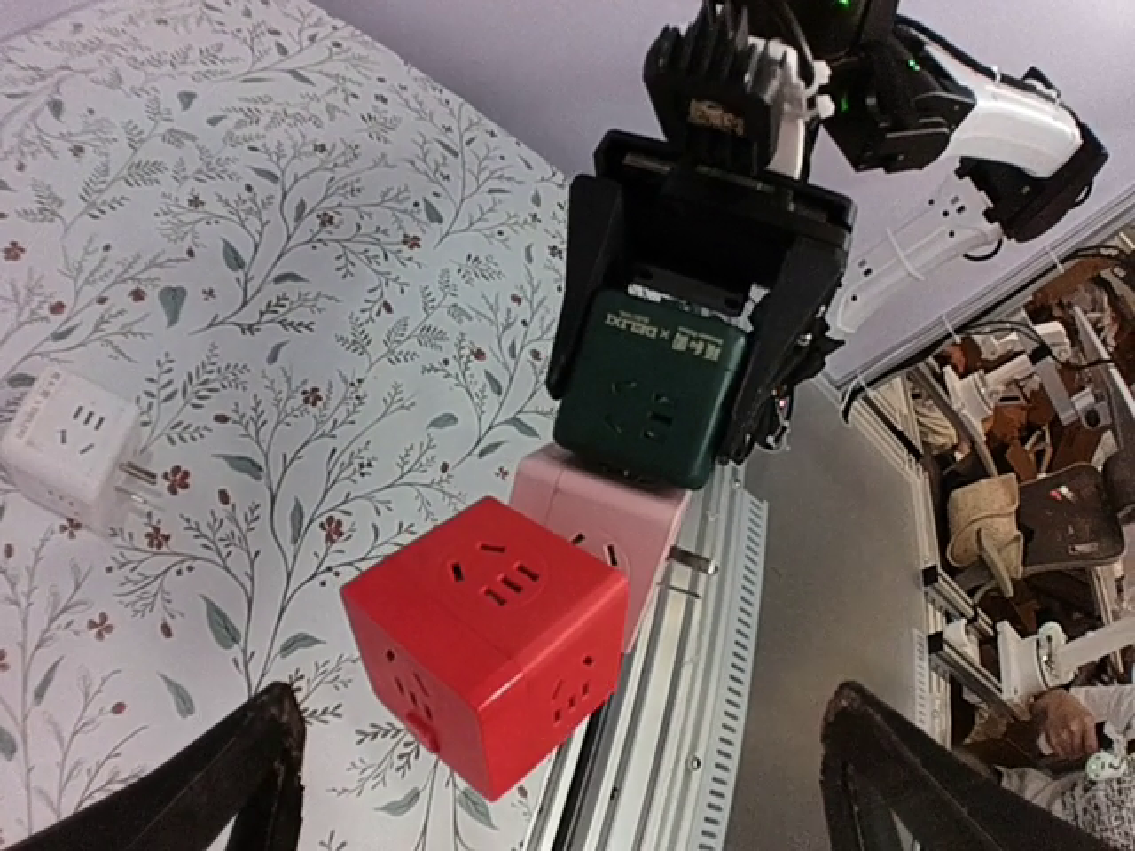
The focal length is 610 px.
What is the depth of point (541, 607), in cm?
15.1
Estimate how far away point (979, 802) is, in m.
0.053
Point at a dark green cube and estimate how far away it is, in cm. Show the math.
Pixel: (644, 406)
Edge pixels: (626, 470), (678, 306)
Apparent size = sqrt((678 - 626)**2 + (470 - 306)**2) = 172 px
Physical size ~ 5.7 cm
Depth = focal length * physical size / apparent size = 610 * 5.7 / 172 = 20.2 cm
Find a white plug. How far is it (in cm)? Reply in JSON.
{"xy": [68, 444], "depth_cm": 21.3}
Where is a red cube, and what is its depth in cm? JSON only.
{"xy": [486, 628], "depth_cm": 14.5}
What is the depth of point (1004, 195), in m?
0.376
